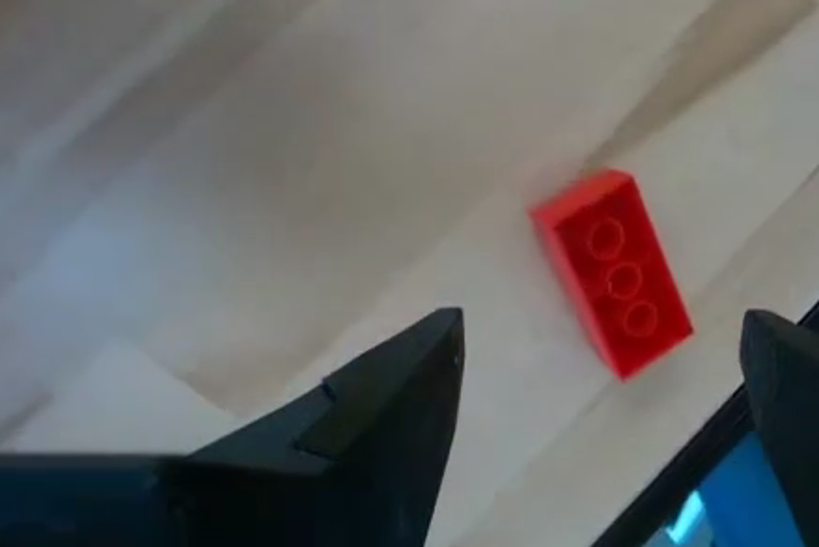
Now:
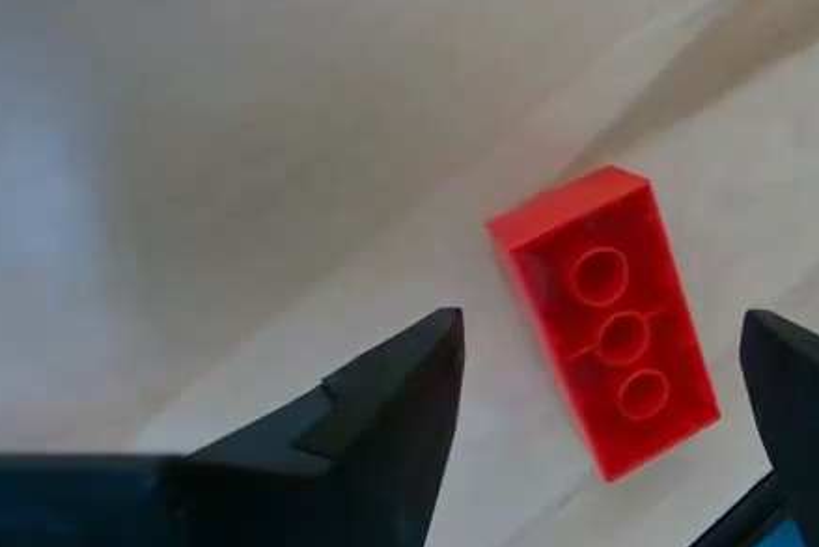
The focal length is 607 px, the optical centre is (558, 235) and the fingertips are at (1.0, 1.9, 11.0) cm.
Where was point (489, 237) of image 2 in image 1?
[530, 220]
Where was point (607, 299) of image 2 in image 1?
[612, 255]
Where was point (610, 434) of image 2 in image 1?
[620, 348]
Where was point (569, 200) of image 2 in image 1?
[582, 191]
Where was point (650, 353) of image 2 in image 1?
[642, 290]
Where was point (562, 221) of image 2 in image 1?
[578, 205]
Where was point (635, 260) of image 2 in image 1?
[628, 228]
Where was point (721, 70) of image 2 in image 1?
[676, 98]
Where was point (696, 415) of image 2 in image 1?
[677, 332]
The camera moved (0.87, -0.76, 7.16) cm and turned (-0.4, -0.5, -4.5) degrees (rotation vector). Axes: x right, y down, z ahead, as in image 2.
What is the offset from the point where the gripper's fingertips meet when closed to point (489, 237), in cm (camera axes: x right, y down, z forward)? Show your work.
Match in image 1: (530, 220)
Lens distortion: small
With the camera's turn undone = (530, 220) rotated by (0.4, 0.5, 4.5) degrees = (537, 214)
Shift in x = 537 - 489 = 48 px
Pixels from centre = 537 - 558 = -21 px
Depth = (focal length * move right - pixels from centre * move ahead) / shift = (607 * 0.87 - (-21) * 7.16) / 48 = (528.09 - (-150.36)) / 48 = 678.45 / 48 = 14.1 cm
Right of the camera = (x - centre x) * depth / focal length = (489 - 558) * 14.1 / 607 = -1.6 cm
Down from the camera = (y - centre y) * depth / focal length = (237 - 235) * 14.1 / 607 = 0.0 cm
Offset = (right, down, depth) - fingertips = (-1.6, 0.0, 14.1) - (1.0, 1.9, 11.0) = (-2.6, -1.9, 3.1) cm
Between the fingers? no
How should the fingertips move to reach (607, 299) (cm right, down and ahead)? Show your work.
Match in image 1: (612, 255)
Lens distortion: small
With the camera's turn undone = (612, 255) rotated by (0.4, 0.5, 4.5) degrees = (616, 255)
Shift in y = 255 - 299 = -44 px
Pixels from centre = 255 - 235 = 20 px
Depth = (focal length * move down - pixels from centre * move ahead) / shift = (607 * (-0.76) - 20 * 7.16) / (-44) = (-461.32 - 143.2) / (-44) = -604.52 / (-44) = 13.7 cm
Right of the camera = (x - centre x) * depth / focal length = (607 - 558) * 13.7 / 607 = 1.1 cm
Down from the camera = (y - centre y) * depth / focal length = (299 - 235) * 13.7 / 607 = 1.4 cm
Offset = (right, down, depth) - fingertips = (1.1, 1.4, 13.7) - (1.0, 1.9, 11.0) = (0.1, -0.5, 2.7) cm
Between the fingers? no
